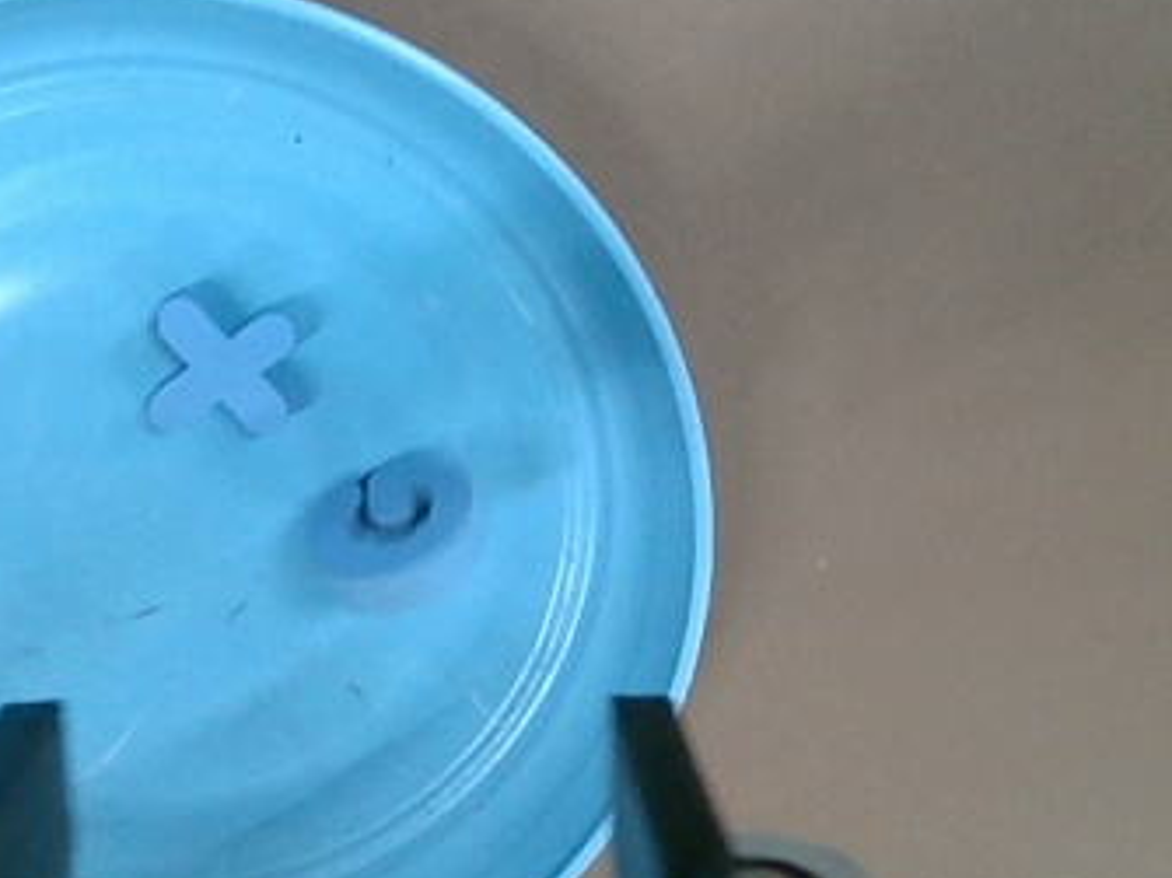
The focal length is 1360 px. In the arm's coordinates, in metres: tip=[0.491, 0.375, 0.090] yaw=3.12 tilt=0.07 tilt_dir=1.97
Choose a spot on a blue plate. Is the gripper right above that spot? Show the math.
Blue plate: at (124, 344)
Spot straight below the gripper: (346, 498)
Offset right in the image ≈ -0.039 m
Offset up in the image ≈ 0.030 m
Image right, in the arm's axes = (cos(yaw), sin(yaw)) = (cos(3.12), sin(3.12)) = (-1.000, 0.022)
Image up, in the arm's axes = (-sin(yaw), cos(yaw)) = (-0.022, -1.000)
Move = offset right × image right + offset up × image up = -0.039 × (-1.000, 0.022) + 0.030 × (-0.022, -1.000) = (0.038, -0.031) m
Goal = tip + move = (0.491, 0.375) + (0.038, -0.031) = (0.529, 0.344) m
Length of the move = √(0.038² + (-0.031)²) = 0.049 m
Lined up (within 0.02 m)? 0.049 ≥ 0.02, so no
